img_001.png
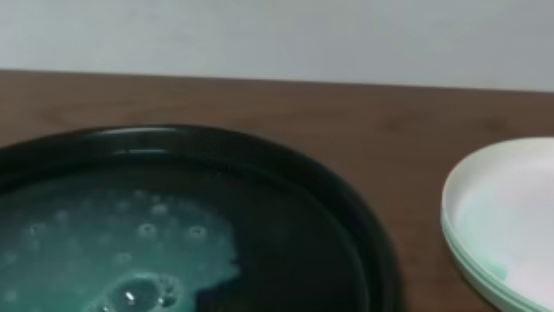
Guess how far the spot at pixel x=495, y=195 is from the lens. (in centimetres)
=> about 40.6 centimeters
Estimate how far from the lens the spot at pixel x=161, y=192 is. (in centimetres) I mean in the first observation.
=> about 44.5 centimeters
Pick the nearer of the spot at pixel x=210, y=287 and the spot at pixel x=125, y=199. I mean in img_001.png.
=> the spot at pixel x=210, y=287
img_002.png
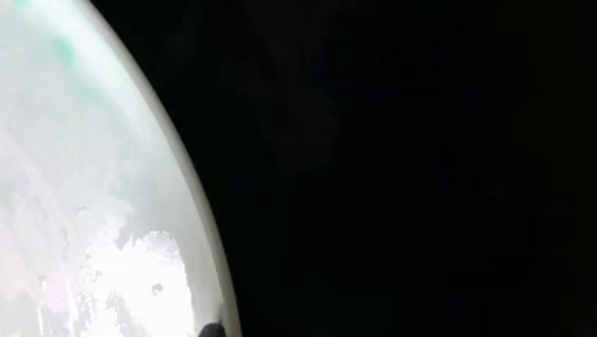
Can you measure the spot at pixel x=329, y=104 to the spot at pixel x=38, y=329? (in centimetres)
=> about 7.6 centimeters
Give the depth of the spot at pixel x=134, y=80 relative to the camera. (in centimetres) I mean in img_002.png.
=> about 9.6 centimeters
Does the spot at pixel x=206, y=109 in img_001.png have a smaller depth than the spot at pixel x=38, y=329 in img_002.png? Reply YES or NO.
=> NO
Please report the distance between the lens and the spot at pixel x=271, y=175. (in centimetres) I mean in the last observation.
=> about 10.0 centimeters
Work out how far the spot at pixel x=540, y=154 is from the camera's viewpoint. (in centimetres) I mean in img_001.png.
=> about 43.0 centimeters
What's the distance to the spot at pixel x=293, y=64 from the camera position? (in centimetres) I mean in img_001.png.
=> about 61.8 centimeters
